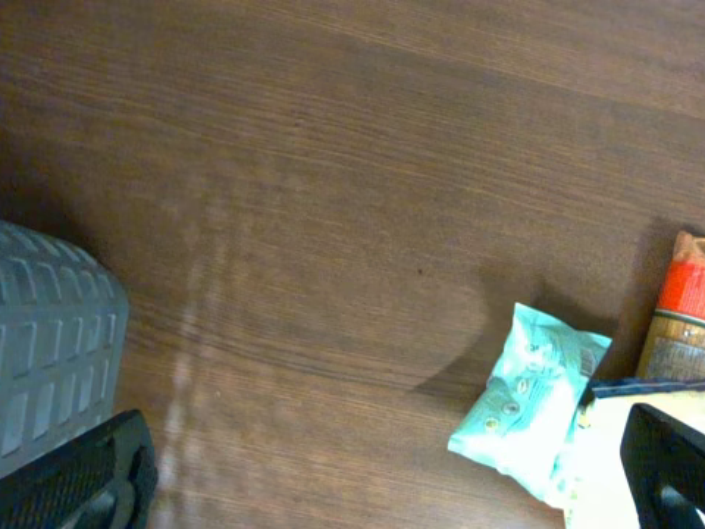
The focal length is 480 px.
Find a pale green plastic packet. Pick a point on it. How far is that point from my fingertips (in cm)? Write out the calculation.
Where the fingertips would meet: at (386, 434), depth ≈ 9.5 cm
Pale green plastic packet: at (514, 431), depth ≈ 33.2 cm
Forward = object depth - fingertip depth = 33.2 - 9.5 = 23.7 cm
Right of the fingertips ≈ 8.7 cm
Down from the fingertips ≈ 8.2 cm
Straight-line distance = sqrt(forward^2 + right^2 + down^2) = sqrt(23.7^2 + 8.7^2 + 8.2^2) = 26.5 cm
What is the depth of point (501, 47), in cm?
39.1
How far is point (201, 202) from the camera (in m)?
0.372
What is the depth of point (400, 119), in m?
0.384
